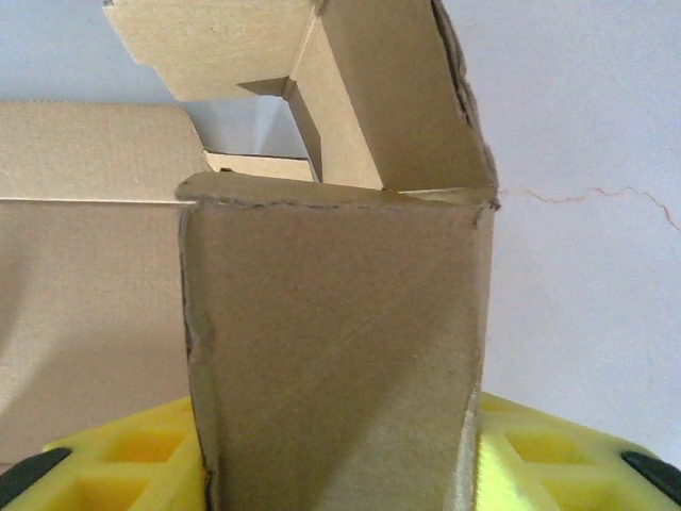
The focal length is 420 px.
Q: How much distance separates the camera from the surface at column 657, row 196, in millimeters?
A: 228 millimeters
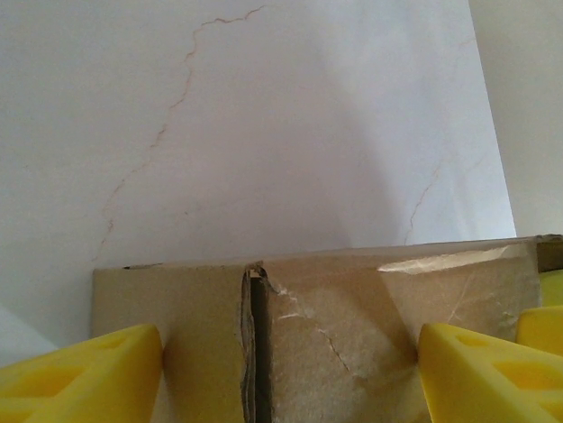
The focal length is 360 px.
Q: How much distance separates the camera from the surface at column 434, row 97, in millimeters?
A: 424 millimeters
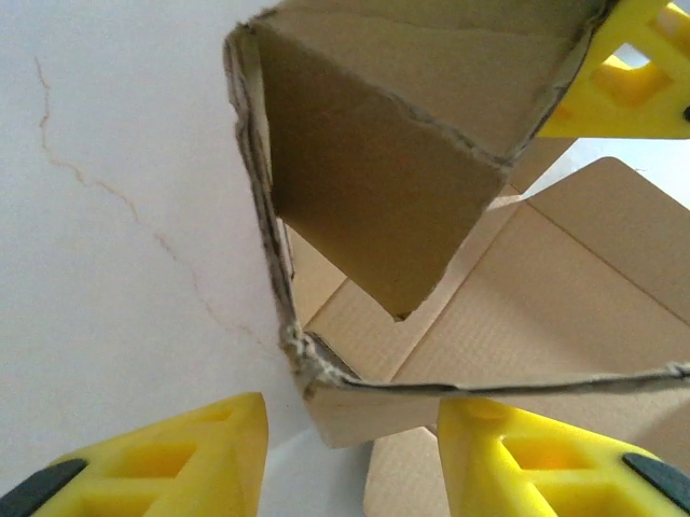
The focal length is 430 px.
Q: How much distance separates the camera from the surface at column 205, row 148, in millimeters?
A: 236 millimeters
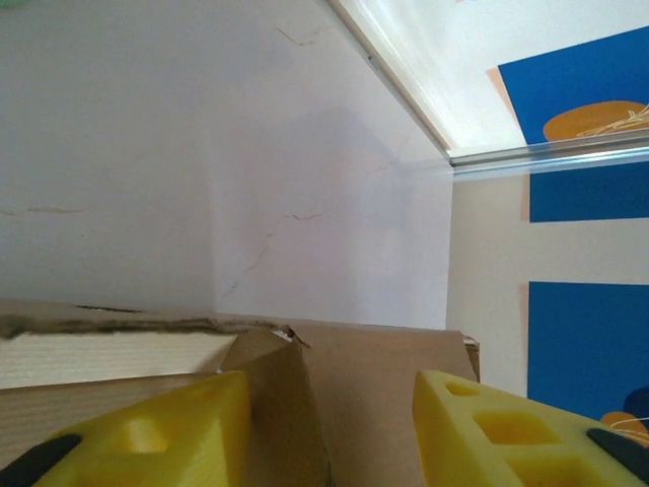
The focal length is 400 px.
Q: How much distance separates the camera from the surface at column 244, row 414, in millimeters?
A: 87 millimeters
